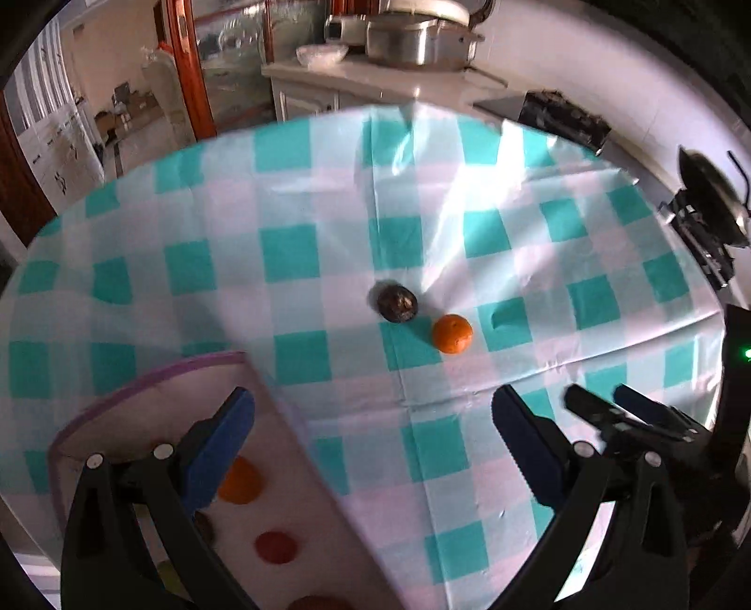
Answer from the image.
the purple-rimmed white box depth (centimetres): 14.9
the dark brown round fruit seen at column 397, row 304 width (real) (centimetres): 4.3
depth at the orange fruit seen at column 239, row 481 (centimetres): 18.8
distance between the purple-rimmed white box seen at column 140, row 380 and the dark brown round fruit seen at column 397, row 304 (centimetres): 24.6
